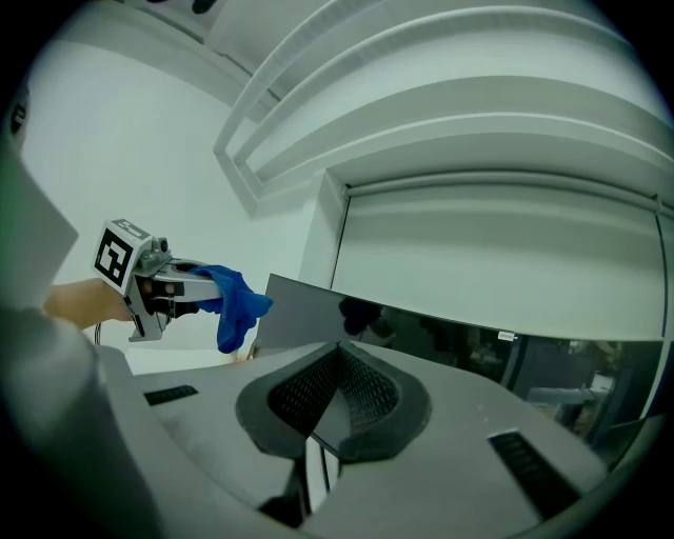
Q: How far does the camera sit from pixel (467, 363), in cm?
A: 16.8 centimeters
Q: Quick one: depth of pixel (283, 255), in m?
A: 0.865 meters
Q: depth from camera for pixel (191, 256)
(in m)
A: 0.905 meters
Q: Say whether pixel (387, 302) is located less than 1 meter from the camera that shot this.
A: Yes
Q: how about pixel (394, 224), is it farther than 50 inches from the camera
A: No
